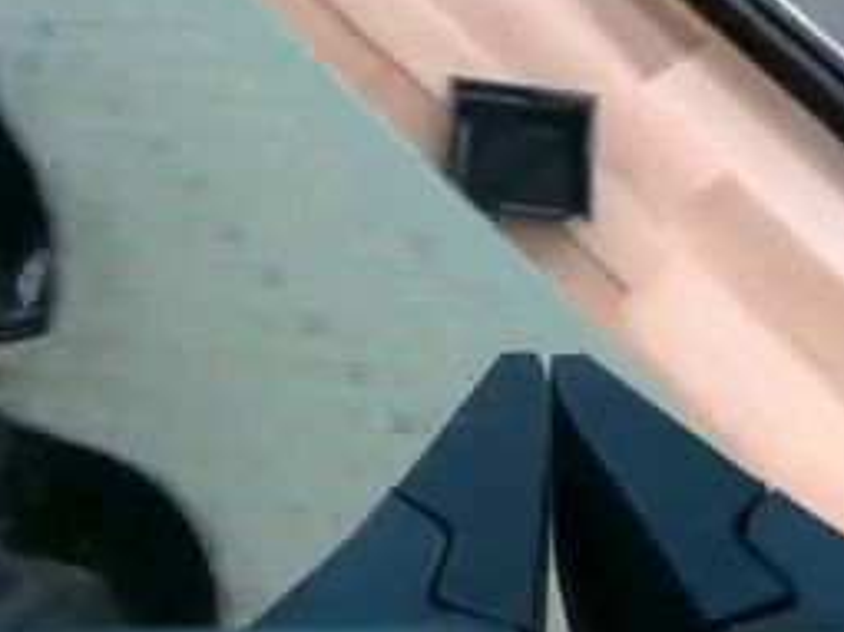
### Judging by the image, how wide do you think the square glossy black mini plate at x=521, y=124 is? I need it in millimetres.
~59mm

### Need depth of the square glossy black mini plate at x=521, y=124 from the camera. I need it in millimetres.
~454mm

